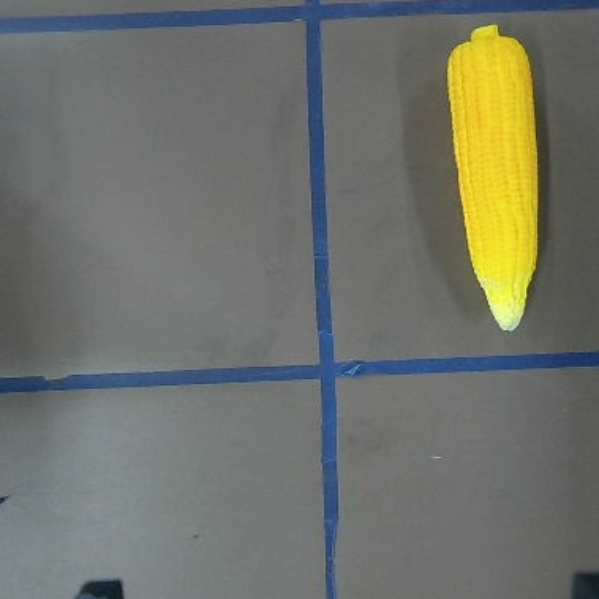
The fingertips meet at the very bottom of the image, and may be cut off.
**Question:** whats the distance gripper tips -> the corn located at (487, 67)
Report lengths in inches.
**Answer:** 14.6 in

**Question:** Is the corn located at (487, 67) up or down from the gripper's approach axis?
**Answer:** up

